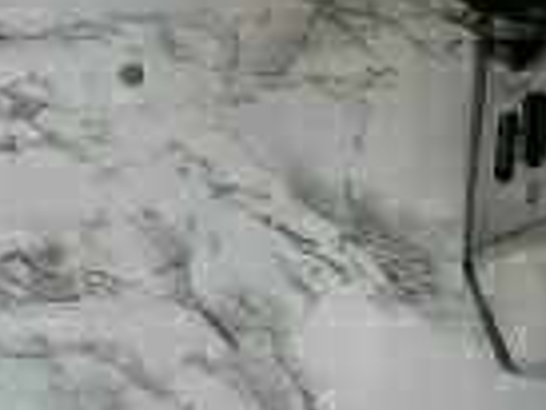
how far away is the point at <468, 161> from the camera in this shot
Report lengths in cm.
31.8

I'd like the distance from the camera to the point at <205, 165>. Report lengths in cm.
30.4

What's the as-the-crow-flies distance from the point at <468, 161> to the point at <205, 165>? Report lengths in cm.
6.9

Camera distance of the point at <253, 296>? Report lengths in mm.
301

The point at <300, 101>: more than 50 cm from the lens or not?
no

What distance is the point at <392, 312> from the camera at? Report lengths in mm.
306

